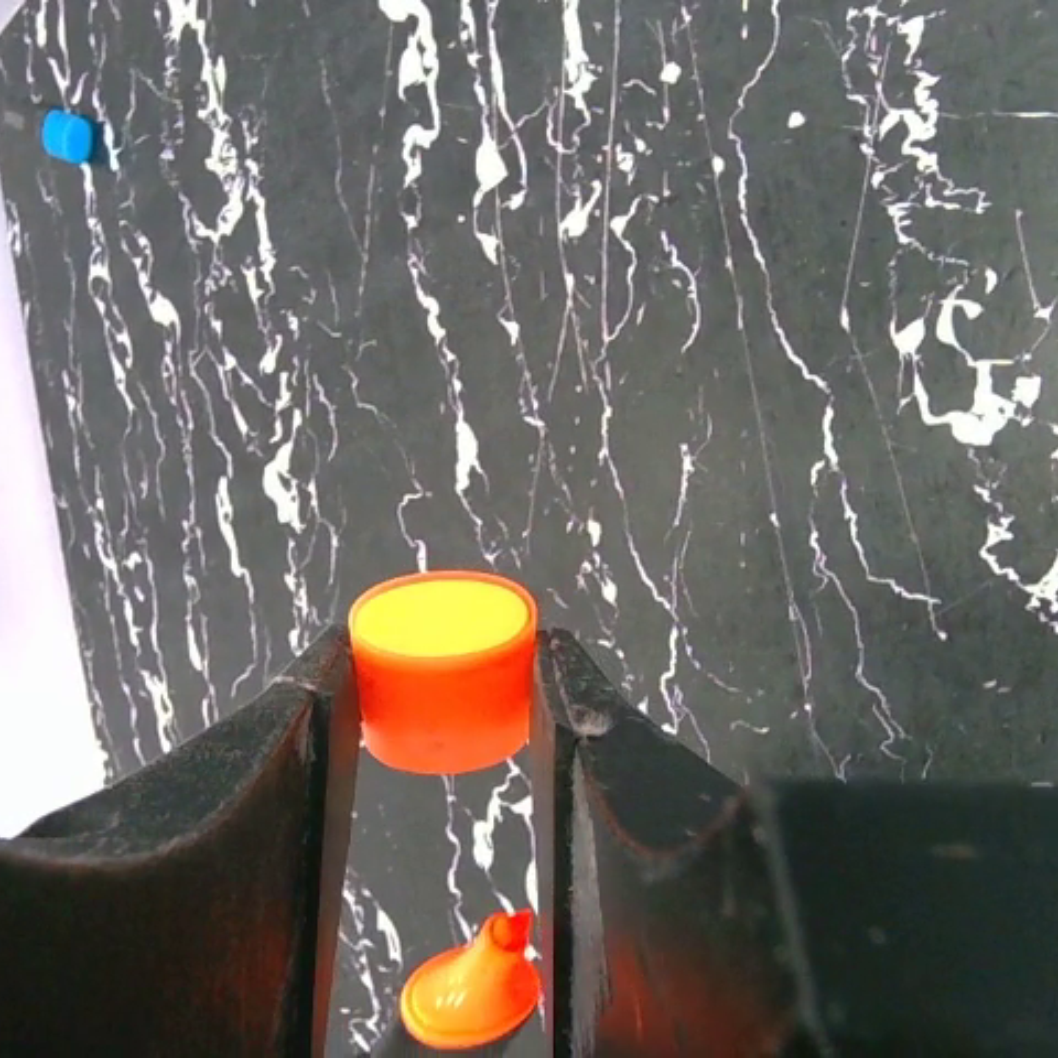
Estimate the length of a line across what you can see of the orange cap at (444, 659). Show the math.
Physical size: about 3.2 cm
Edges: (444, 571), (444, 774)
Apparent size = 774 - 571 = 203 px
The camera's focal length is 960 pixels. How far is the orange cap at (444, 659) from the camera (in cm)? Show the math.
Depth = focal length * physical size / apparent size = 960 * 3.2 / 203 = 15.1 cm
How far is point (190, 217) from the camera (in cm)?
49.6
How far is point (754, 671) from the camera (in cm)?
30.7
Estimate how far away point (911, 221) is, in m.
0.261
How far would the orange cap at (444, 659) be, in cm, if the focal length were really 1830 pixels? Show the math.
Depth = focal length * physical size / apparent size = 1830 * 3.2 / 203 = 28.8 cm
